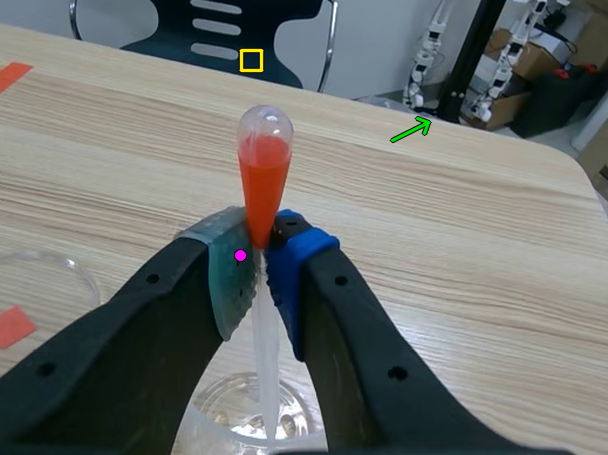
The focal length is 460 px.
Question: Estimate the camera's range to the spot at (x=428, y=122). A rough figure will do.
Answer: 17 inches

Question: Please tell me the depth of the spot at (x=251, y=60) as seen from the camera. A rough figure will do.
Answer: 40 inches

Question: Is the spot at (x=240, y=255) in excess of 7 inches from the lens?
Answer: no

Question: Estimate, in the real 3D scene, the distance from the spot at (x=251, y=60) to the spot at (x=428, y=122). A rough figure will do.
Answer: 27 inches

